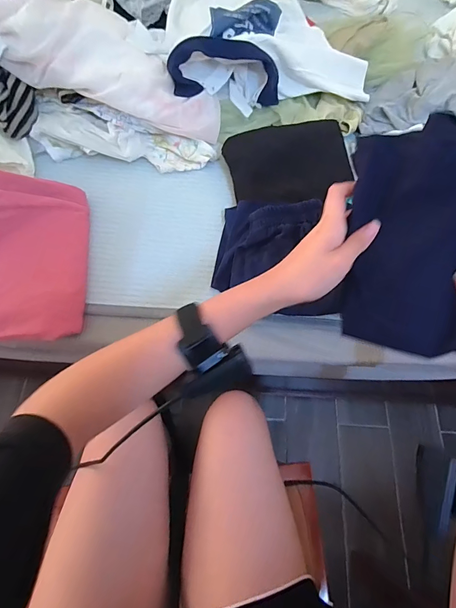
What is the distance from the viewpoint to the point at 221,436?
1.763ft

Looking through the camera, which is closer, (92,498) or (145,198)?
(92,498)

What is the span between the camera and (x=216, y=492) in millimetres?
508

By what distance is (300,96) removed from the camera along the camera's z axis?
65.3 cm

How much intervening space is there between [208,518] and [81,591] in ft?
0.522

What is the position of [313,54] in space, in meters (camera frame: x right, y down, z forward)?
(0.171, -0.504, 0.630)

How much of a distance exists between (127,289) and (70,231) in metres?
0.126

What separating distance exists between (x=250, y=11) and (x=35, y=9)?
37.2 cm

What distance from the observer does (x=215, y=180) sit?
2.011ft

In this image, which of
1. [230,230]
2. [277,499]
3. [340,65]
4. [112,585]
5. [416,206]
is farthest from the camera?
[340,65]

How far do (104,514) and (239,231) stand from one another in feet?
1.409

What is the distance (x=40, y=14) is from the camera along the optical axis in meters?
0.522

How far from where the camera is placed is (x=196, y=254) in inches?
22.76

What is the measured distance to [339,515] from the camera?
3.084 feet

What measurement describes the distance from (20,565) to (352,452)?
90.0 centimetres

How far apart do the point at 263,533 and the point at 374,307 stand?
0.350m

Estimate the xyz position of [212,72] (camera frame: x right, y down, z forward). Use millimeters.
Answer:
(-30, -443, 609)

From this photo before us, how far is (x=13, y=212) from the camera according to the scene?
1.714 feet

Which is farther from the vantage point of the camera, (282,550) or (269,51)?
(269,51)

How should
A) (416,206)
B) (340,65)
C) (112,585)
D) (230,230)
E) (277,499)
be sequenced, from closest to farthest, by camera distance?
1. (416,206)
2. (112,585)
3. (277,499)
4. (230,230)
5. (340,65)

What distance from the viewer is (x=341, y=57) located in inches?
25.41

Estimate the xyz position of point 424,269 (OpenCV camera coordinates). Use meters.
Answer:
(0.186, -0.035, 0.314)
